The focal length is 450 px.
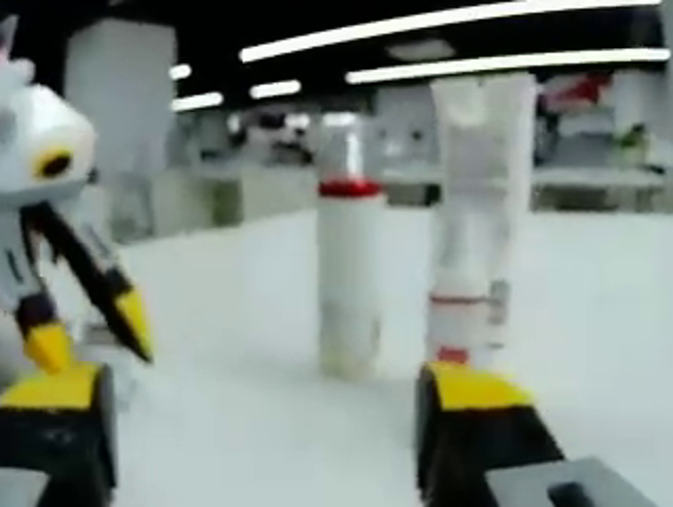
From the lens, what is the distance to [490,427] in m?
0.085

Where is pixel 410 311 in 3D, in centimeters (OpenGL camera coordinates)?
(7.1, -5.6, -42.3)

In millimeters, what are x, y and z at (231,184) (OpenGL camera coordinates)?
(-860, 555, -3561)

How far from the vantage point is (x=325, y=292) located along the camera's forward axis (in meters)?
0.297

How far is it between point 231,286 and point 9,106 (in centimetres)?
34.6

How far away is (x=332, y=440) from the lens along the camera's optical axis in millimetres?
228

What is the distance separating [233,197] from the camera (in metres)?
3.573

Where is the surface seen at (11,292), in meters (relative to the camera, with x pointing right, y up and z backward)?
(-0.187, -0.031, -0.213)

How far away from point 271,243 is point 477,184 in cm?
54.2

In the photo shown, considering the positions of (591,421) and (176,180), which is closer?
(591,421)

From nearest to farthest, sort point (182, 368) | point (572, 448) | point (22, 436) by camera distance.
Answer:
point (22, 436)
point (572, 448)
point (182, 368)

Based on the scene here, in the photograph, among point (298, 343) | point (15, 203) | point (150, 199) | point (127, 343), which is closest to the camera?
point (15, 203)

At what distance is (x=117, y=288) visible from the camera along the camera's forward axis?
270mm

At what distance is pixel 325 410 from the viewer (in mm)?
258

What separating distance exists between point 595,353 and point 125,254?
64.6cm

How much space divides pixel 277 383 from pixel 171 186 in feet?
12.364

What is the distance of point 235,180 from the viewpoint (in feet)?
11.536

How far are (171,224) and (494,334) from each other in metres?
3.822

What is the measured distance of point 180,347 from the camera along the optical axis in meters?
0.340

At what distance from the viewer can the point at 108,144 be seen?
12.845 ft

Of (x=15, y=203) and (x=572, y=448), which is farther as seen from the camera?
(x=15, y=203)

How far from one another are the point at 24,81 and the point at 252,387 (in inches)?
9.50

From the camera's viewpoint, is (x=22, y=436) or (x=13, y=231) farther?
(x=13, y=231)
